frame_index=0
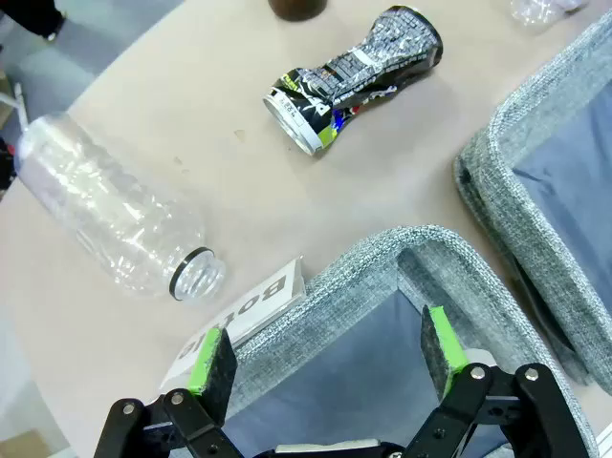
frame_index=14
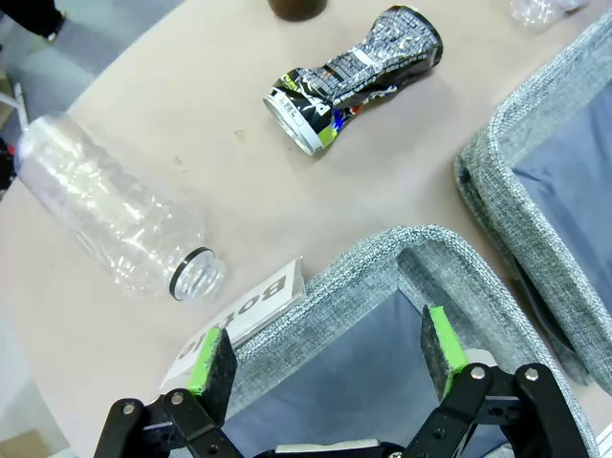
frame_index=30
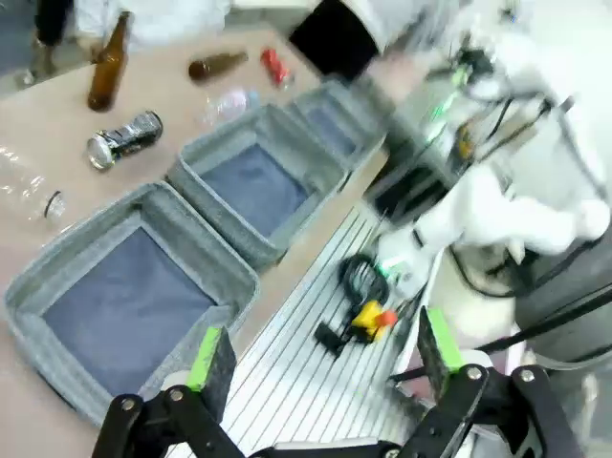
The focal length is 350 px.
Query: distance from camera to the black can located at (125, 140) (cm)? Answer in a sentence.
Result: Seen from the camera, the black can located at (125, 140) lies at a depth of 47.5 cm.
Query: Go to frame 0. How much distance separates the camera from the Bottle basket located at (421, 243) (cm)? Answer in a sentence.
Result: The Bottle basket located at (421, 243) lies at roughly 17.2 cm from the camera.
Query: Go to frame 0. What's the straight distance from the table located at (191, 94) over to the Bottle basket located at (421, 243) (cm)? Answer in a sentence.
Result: Measured in 3D, the distance from the table located at (191, 94) to the Bottle basket located at (421, 243) is 23.8 cm.
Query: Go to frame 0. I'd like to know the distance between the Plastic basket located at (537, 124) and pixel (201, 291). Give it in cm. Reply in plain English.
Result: Straight-line distance, the Plastic basket located at (537, 124) to pixel (201, 291): 28.3 cm.
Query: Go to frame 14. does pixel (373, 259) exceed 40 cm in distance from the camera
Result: No
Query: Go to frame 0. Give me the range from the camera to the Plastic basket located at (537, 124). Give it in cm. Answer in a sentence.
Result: The camera's distance to the Plastic basket located at (537, 124) comes out to 21.1 cm.
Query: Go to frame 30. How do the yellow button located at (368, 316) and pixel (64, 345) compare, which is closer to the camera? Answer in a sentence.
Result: Looking at the yellow button located at (368, 316) and pixel (64, 345), what sits nearer the lens is pixel (64, 345).
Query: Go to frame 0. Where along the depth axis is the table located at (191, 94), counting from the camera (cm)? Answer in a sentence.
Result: Along the camera's viewing axis, the table located at (191, 94) is 28.6 cm out.
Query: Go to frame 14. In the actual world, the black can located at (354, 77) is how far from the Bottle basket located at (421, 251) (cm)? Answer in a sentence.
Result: The distance separating the black can located at (354, 77) and the Bottle basket located at (421, 251) is roughly 12.2 cm.
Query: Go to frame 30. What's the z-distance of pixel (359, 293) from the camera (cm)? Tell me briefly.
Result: The camera's distance to pixel (359, 293) comes out to 89.3 cm.
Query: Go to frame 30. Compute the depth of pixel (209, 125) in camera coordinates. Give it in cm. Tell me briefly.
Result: Pixel (209, 125) appears at a camera distance of 65.9 cm.
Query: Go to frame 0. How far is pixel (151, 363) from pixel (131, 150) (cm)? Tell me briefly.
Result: Pixel (151, 363) and pixel (131, 150) are 19.3 cm apart.
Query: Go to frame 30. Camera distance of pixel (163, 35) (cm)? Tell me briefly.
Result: The camera is separated from pixel (163, 35) by 70.2 cm.
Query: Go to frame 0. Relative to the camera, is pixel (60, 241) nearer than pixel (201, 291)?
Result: No
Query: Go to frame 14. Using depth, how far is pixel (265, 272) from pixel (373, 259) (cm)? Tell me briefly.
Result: The distance separating pixel (265, 272) and pixel (373, 259) is roughly 10.7 cm.
